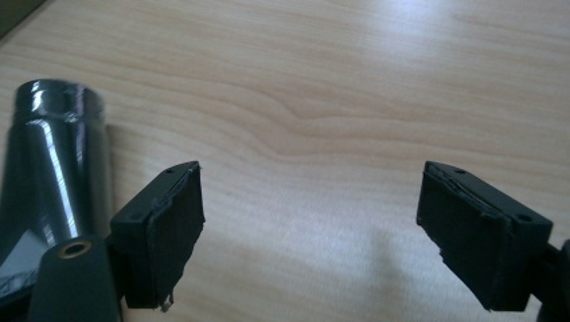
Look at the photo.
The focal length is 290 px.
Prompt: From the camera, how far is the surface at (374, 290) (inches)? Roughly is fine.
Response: 5

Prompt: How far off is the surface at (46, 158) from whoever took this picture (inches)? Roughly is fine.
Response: 5

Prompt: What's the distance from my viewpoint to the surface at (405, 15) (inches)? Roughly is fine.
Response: 8

